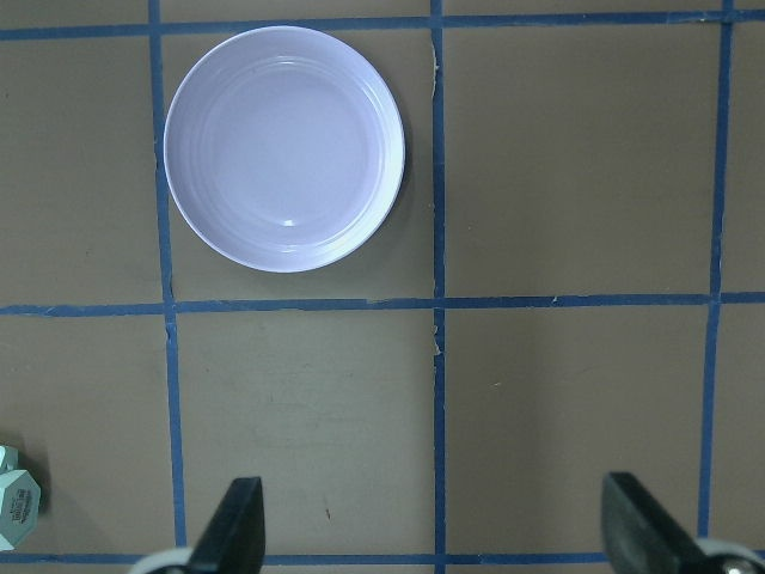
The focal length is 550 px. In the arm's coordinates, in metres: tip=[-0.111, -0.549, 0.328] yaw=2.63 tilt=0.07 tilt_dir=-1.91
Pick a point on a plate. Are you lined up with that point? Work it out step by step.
Plate: pixel (285, 132)
Going straight down, the gripper lands at: (407, 335)
Offset right in the picture ~ -0.103 m
Offset up in the picture ~ 0.181 m
Picture right, in the arm's axes = (cos(yaw), sin(yaw)) = (cos(2.63), sin(2.63)) = (-0.872, 0.490)
Picture up, in the arm's axes = (-sin(yaw), cos(yaw)) = (-0.490, -0.872)
Move = offset right * picture right + offset up * picture up = -0.103 * (-0.872, 0.490) + 0.181 * (-0.490, -0.872) = (0.001, -0.208) m
New position = tip + move = (-0.111, -0.549) + (0.001, -0.208) = (-0.110, -0.757) m
Length of the move = sqrt(0.001**2 + (-0.208)**2) = 0.208 m
Lined up (within 0.02 m)? 0.208 >= 0.02, so no
